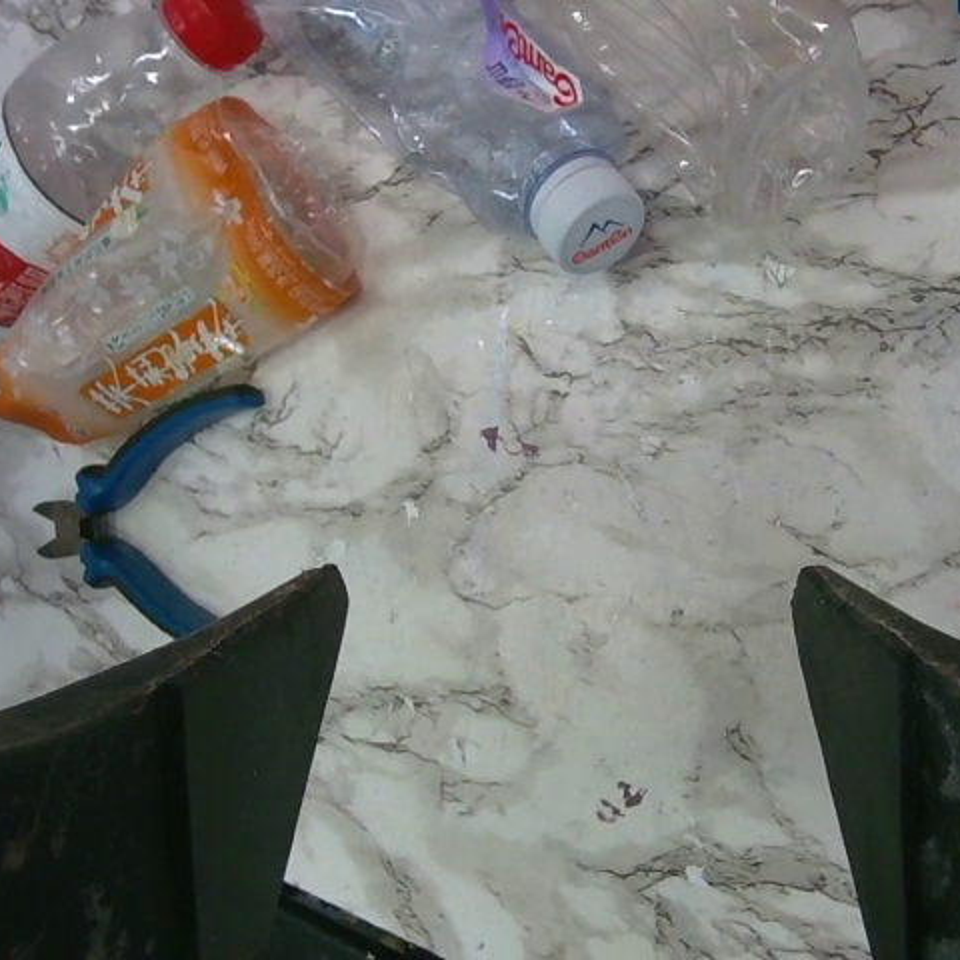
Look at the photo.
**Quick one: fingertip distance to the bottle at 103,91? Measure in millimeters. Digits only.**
289

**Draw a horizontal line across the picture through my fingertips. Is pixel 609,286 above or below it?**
above

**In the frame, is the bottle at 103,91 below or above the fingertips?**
above

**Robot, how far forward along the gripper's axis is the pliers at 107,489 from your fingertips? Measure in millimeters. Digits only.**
145

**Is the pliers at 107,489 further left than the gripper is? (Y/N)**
Y

